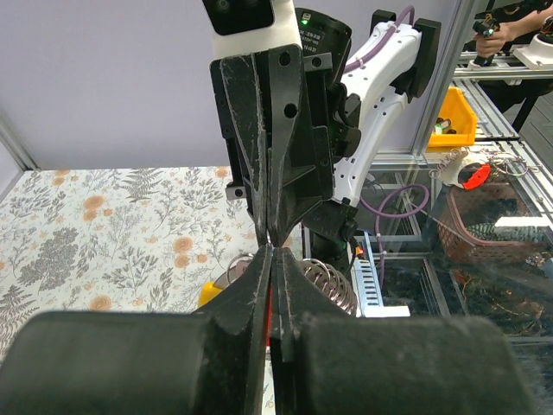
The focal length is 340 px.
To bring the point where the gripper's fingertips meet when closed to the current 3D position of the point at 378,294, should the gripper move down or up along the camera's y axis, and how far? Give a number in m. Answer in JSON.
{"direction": "down", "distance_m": 0.128}

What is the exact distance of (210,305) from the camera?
0.273 feet

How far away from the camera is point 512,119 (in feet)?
5.330

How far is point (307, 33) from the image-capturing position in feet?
0.894

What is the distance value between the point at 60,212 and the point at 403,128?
0.831 m

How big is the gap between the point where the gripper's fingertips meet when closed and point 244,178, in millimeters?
88

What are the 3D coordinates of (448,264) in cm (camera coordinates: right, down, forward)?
(32.4, 9.9, 63.5)

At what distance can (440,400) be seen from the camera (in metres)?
0.029

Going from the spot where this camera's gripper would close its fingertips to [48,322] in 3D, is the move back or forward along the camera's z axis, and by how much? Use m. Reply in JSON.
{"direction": "back", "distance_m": 0.116}

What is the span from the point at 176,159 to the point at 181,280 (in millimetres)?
385

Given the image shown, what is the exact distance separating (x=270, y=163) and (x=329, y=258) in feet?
1.557

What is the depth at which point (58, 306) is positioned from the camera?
0.597 m

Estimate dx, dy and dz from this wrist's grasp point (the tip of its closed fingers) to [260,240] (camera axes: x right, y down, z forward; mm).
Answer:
(-5, -5, 15)

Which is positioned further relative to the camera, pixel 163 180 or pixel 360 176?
pixel 163 180

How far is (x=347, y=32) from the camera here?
0.285 meters

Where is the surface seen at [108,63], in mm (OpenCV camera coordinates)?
(-363, -316, 708)

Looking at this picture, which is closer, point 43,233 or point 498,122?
point 43,233

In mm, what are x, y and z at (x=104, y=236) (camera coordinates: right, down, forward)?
(-366, 52, 704)

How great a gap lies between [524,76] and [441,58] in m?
0.641

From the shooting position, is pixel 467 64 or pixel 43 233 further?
pixel 467 64

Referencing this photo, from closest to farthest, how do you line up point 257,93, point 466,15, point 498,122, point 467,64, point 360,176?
point 257,93
point 360,176
point 466,15
point 498,122
point 467,64

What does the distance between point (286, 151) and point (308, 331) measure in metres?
0.157

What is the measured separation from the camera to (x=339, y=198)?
0.540 metres

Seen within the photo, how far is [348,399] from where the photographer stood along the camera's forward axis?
29 millimetres

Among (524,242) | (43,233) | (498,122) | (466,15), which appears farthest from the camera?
(498,122)

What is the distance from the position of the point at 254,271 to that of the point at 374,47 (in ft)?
1.341

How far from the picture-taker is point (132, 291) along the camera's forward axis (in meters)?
0.613
